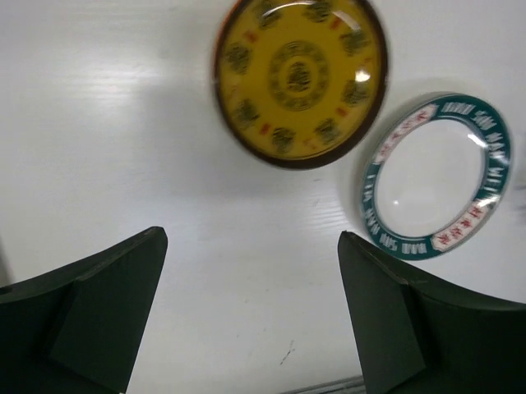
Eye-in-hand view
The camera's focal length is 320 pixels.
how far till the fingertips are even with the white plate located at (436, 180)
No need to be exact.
Approx. 156 mm.
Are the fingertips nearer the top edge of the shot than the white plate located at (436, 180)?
No.
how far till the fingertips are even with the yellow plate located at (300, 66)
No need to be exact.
Approx. 174 mm.
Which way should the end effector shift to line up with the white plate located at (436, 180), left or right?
Going by the photo, right.
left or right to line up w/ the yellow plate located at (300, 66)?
Right, no doubt.
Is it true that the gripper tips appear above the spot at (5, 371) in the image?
Yes.
